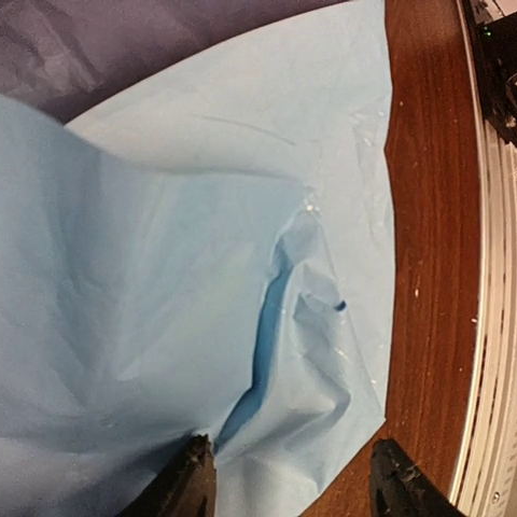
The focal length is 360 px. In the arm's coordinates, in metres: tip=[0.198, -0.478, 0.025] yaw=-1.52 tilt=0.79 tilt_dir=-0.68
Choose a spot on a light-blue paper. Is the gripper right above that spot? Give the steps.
Light-blue paper: at (184, 285)
Where the gripper would land: (264, 442)
Offset right in the picture: about -0.028 m
Offset up in the picture: about 0.048 m
Picture right, in the arm's axes = (cos(yaw), sin(yaw)) = (cos(-1.52), sin(-1.52)) = (0.051, -0.999)
Picture up, in the arm's axes = (-sin(yaw), cos(yaw)) = (0.999, 0.051)
Move = offset right * picture right + offset up * picture up = -0.028 * (0.051, -0.999) + 0.048 * (0.999, 0.051) = (0.047, 0.030) m
Goal = tip + move = (0.198, -0.478) + (0.047, 0.030) = (0.245, -0.448) m
Length of the move = sqrt(0.047^2 + 0.030^2) = 0.056 m
Lined up (within 0.02 m)? 0.056 >= 0.02, so no
